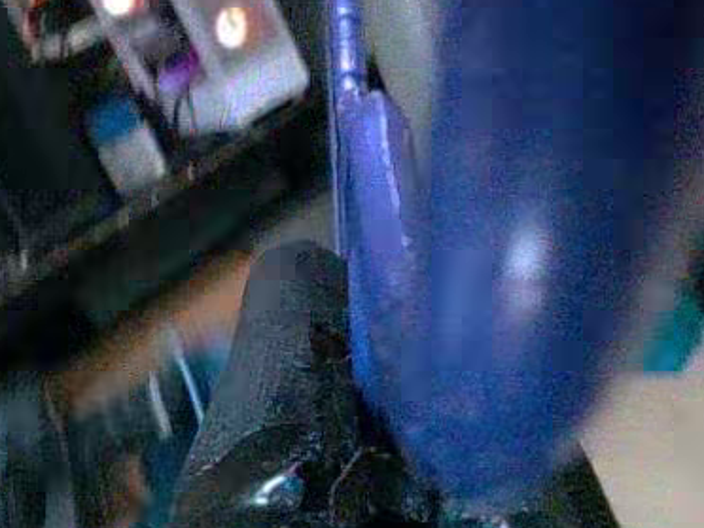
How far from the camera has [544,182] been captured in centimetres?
4.9

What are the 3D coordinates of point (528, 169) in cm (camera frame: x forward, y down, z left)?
(4.9, -0.6, -1.1)

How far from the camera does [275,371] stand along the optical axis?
0.227ft

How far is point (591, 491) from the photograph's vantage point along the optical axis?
2.78 inches

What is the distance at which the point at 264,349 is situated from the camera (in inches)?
2.82

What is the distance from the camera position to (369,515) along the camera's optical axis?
63 mm

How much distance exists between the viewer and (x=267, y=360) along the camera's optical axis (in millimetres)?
70

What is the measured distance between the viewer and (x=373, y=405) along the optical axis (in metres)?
0.07

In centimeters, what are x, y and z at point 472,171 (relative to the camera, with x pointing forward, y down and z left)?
(5.3, -0.6, -0.8)

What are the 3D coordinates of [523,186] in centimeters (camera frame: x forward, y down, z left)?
(5.0, -0.5, -1.1)

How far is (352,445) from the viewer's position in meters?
0.07

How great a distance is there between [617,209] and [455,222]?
1.2 cm

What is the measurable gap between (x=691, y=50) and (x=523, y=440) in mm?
30

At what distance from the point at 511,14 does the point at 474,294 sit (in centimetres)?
2.0

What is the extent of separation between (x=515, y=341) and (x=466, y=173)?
12 mm

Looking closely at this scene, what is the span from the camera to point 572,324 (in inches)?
2.09
